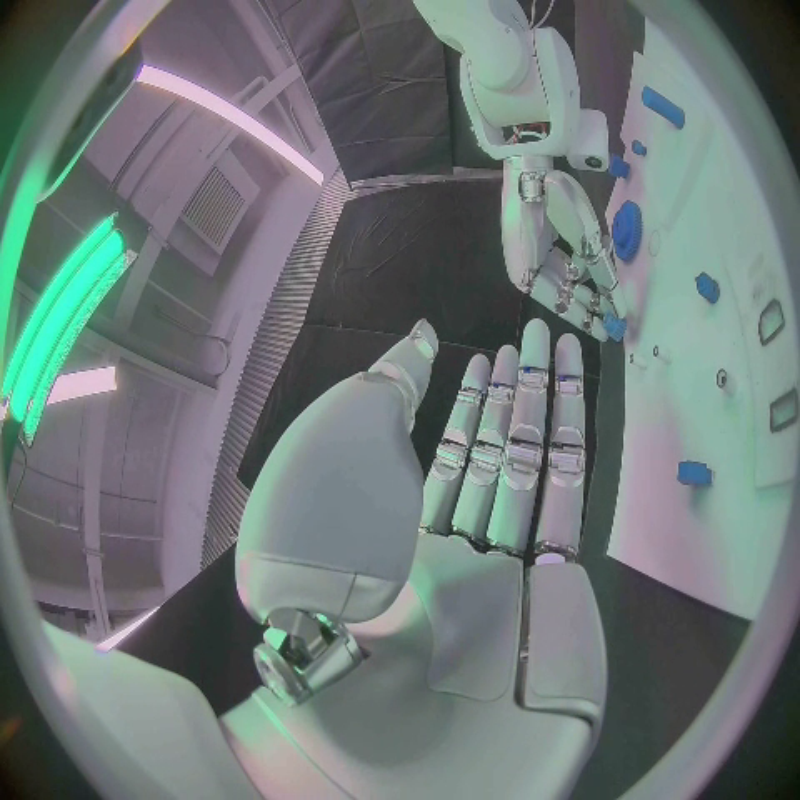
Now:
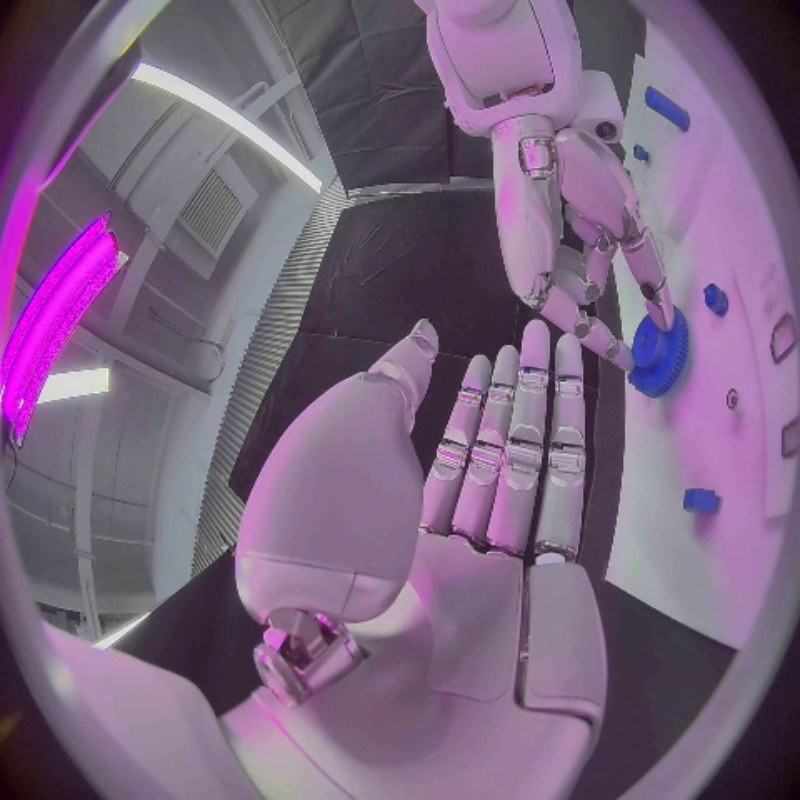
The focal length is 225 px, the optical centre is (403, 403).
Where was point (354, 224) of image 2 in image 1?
[357, 215]
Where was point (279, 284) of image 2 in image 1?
[283, 277]
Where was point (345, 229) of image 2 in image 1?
[349, 221]
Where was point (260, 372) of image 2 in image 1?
[267, 365]
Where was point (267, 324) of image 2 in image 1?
[272, 317]
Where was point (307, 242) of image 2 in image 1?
[310, 235]
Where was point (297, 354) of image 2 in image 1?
[303, 346]
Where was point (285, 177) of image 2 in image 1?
[287, 170]
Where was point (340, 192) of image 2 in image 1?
[343, 184]
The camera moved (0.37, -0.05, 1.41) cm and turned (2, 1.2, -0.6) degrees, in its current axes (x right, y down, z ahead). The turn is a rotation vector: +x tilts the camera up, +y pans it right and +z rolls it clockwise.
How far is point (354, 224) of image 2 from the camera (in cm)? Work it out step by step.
In image 1: (357, 215)
Lens distortion: too large to triangulate
Depth ≈ 114.1 cm
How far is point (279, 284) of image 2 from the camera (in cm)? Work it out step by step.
In image 1: (283, 277)
Lens distortion: too large to triangulate
Depth ≈ 128.5 cm
